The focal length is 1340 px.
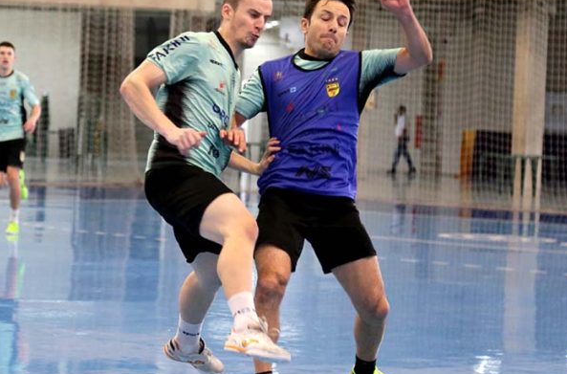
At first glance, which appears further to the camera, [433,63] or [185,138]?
[433,63]

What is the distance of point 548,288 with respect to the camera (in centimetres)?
1273

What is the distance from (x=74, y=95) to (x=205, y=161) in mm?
40329

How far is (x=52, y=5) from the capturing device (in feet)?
110

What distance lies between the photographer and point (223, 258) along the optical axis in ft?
19.2

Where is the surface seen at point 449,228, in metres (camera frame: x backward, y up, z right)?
(-20.21, -0.62, 2.50)

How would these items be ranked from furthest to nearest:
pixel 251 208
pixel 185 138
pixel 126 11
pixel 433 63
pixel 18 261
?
pixel 433 63, pixel 126 11, pixel 251 208, pixel 18 261, pixel 185 138

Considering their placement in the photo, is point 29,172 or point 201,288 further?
point 29,172

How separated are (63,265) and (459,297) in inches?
152

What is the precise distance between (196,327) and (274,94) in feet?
4.14

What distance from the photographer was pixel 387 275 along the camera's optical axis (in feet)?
43.4

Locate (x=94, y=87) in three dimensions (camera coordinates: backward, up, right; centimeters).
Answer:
(-4307, 319, -607)

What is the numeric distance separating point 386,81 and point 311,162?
0.57m

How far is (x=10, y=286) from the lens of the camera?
11.1 metres

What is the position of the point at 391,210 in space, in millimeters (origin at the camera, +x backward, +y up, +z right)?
(-23677, -421, 1903)

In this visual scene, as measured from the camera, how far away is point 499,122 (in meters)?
41.5

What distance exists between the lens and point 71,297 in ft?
35.0

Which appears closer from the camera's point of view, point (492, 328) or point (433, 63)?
point (492, 328)

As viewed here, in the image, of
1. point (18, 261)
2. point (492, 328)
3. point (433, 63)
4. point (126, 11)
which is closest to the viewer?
point (492, 328)

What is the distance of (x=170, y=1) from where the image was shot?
3334 cm

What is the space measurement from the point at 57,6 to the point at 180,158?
2800 cm

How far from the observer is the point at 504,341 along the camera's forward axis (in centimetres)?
922

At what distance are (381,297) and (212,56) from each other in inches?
55.5
